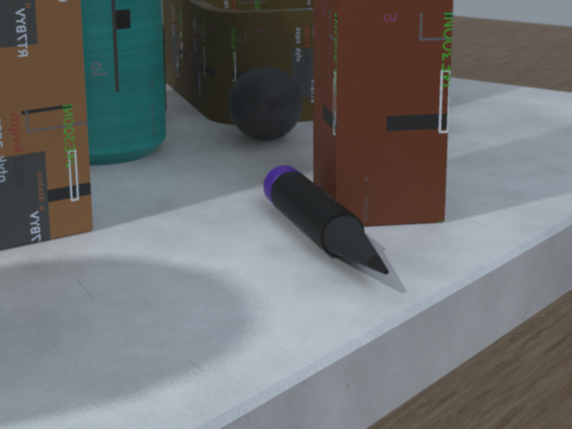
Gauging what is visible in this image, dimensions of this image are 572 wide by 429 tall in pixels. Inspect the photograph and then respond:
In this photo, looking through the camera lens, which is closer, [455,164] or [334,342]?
[334,342]

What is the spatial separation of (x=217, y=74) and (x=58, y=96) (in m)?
0.181

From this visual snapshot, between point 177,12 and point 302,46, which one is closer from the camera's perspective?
point 302,46

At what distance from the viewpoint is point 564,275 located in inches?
16.84

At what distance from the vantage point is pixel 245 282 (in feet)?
1.196

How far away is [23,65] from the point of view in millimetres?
382

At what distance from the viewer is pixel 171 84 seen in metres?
0.654

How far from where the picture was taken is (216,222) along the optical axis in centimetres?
42.2

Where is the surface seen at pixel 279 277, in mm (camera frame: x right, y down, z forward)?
(-2, 19, 368)

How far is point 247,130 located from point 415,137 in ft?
0.438

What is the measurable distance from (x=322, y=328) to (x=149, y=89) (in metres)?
0.198

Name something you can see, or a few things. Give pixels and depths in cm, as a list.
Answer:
- ball (265,103): 51.8 cm

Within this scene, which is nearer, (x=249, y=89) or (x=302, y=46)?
(x=249, y=89)

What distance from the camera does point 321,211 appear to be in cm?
38.7

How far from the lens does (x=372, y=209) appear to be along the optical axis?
16.30 inches

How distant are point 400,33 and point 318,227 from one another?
72mm

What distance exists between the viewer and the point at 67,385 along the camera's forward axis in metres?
0.295

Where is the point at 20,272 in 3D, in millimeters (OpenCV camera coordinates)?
(-84, 18, 373)
